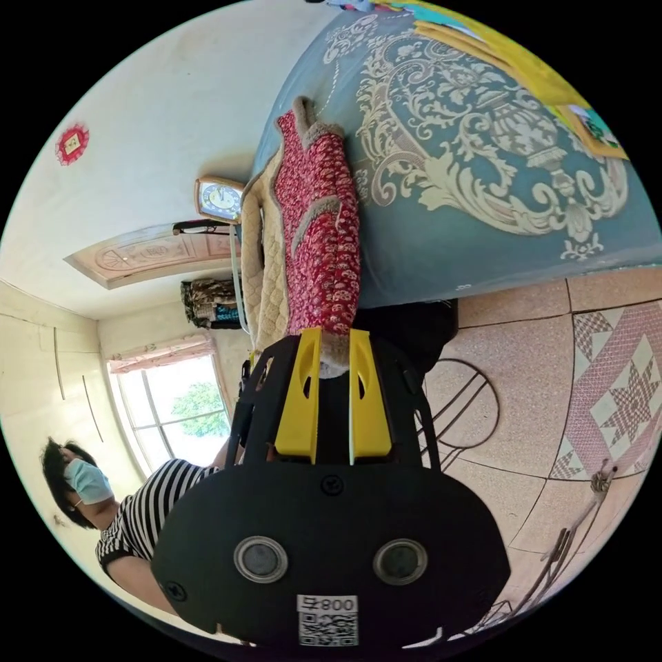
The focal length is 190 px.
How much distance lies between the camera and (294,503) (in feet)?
0.131

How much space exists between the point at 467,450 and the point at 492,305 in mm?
546

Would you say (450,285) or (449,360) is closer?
(450,285)

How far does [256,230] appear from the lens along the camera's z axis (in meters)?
0.577

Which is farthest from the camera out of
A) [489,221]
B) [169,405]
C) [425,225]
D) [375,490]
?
[169,405]

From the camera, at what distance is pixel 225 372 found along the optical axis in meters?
2.608

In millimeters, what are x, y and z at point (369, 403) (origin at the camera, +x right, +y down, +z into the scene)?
(14, 27, 75)

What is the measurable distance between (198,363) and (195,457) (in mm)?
1646

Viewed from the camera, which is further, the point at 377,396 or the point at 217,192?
the point at 217,192

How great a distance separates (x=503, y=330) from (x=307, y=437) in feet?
2.054

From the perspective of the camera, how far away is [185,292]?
5.958 ft

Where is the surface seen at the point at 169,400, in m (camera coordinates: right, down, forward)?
(-2.552, 0.988, 2.271)

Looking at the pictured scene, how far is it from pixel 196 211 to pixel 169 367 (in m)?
2.478

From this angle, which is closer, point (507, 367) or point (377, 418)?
point (377, 418)

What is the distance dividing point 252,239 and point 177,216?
2.932 feet

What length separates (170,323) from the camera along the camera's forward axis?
2185 millimetres

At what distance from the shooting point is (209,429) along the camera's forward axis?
2564mm

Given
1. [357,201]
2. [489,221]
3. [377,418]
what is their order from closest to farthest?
[377,418]
[489,221]
[357,201]

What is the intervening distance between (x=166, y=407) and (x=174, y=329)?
1255 millimetres

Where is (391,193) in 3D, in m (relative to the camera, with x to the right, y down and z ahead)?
(0.063, -0.157, 0.173)

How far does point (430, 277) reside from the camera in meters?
0.186

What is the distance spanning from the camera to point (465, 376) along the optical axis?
0.563 meters

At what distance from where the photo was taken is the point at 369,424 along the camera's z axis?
0.067m
